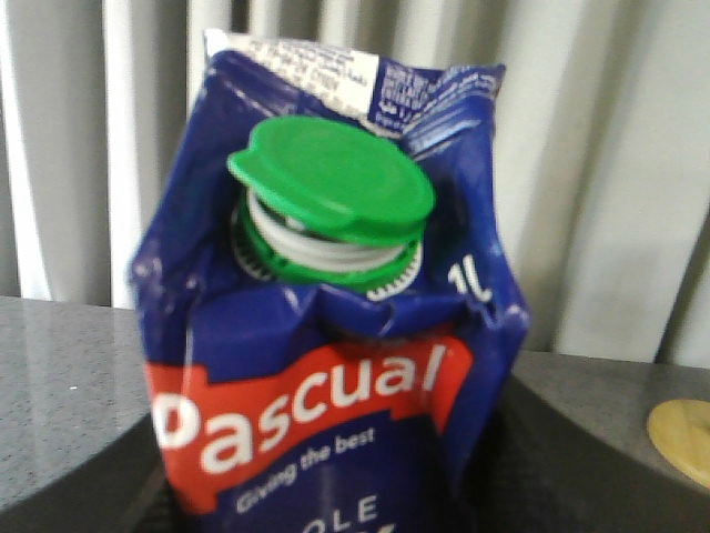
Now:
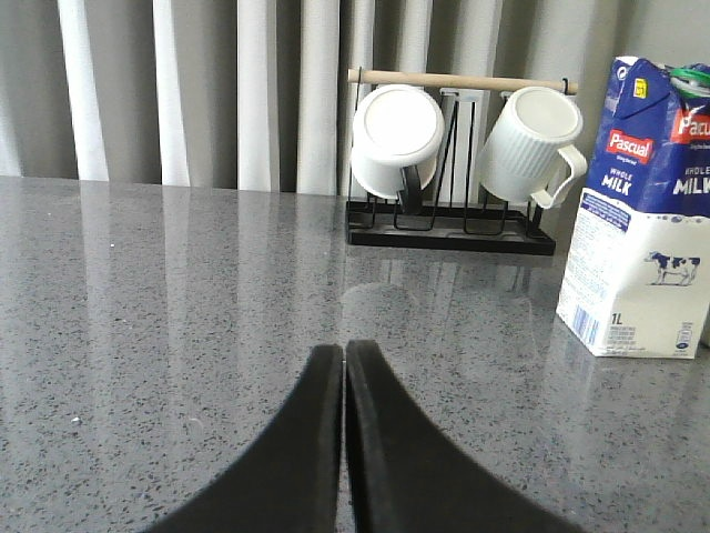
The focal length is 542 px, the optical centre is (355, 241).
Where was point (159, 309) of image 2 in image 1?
out of view
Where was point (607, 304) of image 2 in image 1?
out of view
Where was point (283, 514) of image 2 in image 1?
on the gripper
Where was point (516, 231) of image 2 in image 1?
hidden
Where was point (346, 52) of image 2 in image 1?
hidden
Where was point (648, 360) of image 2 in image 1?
out of view
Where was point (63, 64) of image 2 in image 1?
out of view
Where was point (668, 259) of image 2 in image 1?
out of view
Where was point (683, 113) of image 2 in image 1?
out of view
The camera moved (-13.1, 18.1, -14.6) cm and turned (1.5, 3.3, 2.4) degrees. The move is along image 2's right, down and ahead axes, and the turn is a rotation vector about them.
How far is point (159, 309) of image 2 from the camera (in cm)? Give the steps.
Same point in image 1: out of view, so can't triangulate
Estimated depth: about 42.5 cm
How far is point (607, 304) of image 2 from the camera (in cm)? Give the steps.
Same point in image 1: out of view, so can't triangulate
Estimated depth: about 38.4 cm
